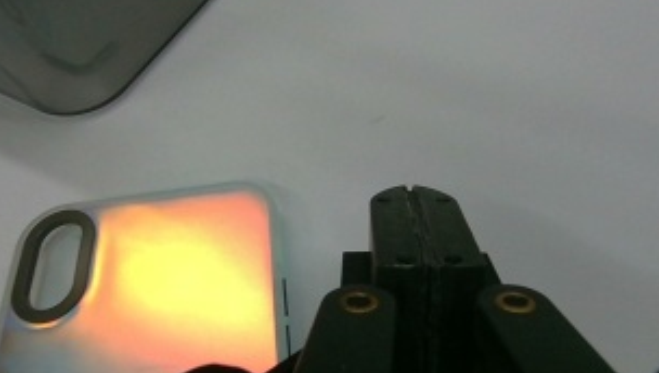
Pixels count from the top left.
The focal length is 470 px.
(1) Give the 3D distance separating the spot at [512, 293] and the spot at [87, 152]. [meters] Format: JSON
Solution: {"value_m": 0.147}
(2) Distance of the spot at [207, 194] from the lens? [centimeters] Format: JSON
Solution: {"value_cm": 15.4}
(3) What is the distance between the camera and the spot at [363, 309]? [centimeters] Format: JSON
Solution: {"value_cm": 6.8}
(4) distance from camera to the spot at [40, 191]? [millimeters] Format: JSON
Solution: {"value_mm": 159}
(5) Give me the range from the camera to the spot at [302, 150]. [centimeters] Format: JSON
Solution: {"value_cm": 16.0}
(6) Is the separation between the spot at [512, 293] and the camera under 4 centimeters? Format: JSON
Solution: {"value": false}
